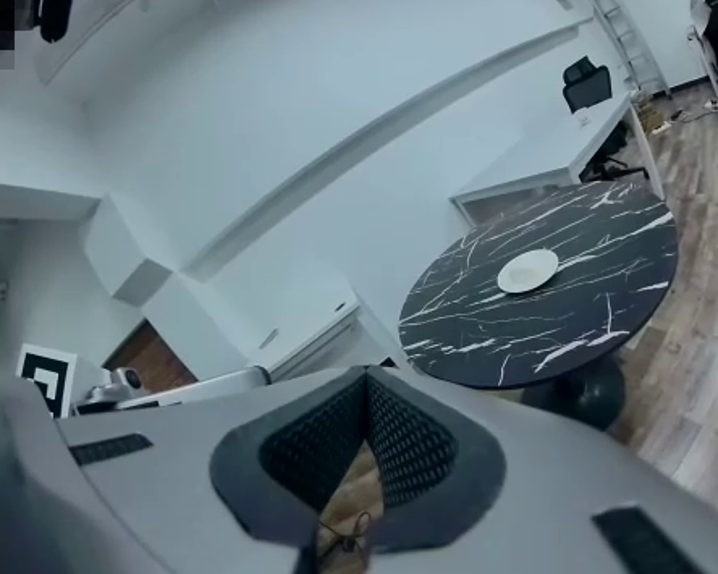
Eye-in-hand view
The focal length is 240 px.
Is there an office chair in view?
Yes, a black office chair is by the white desk.

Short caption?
Wide-angle robot view of a white-walled room

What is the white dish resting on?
A round black table with white marbling

Could you check which is nearer to the camera, the plate at (529, 272) or the table at (587, 317)?
The table is in front.

